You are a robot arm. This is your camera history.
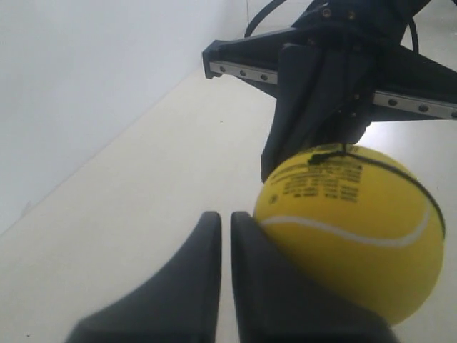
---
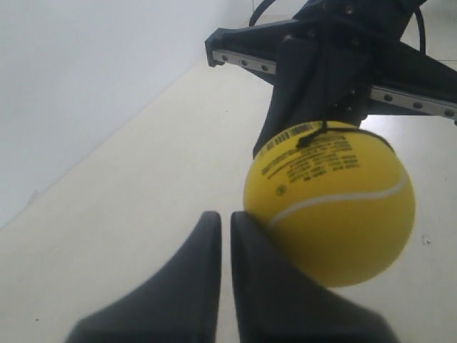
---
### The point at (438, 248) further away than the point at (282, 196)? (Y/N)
Y.

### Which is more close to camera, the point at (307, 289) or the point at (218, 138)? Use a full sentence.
Between the point at (307, 289) and the point at (218, 138), the lens is nearest to the point at (307, 289).

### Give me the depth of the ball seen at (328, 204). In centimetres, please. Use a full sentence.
The camera sees the ball seen at (328, 204) at a depth of 10.9 centimeters.

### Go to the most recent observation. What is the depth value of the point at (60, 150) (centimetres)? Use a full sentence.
Along the camera's viewing axis, the point at (60, 150) is 50.1 centimeters out.

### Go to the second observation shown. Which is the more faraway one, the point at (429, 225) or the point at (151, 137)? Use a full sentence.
Of the point at (429, 225) and the point at (151, 137), the camera is farther from the point at (151, 137).

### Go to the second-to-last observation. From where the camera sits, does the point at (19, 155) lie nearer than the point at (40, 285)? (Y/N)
N.

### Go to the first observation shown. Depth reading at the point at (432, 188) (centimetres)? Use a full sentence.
Looking through the camera, the point at (432, 188) is about 43.1 centimeters away.

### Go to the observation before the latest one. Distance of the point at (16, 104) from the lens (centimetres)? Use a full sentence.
The distance from the camera to the point at (16, 104) is 42.8 centimeters.

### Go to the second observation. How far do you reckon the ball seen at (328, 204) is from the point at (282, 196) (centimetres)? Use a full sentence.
The 3D distance between the ball seen at (328, 204) and the point at (282, 196) comes to 1.5 centimeters.

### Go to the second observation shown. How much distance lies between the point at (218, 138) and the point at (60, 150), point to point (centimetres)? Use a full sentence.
A straight line from the point at (218, 138) to the point at (60, 150) would be 22.9 centimeters long.

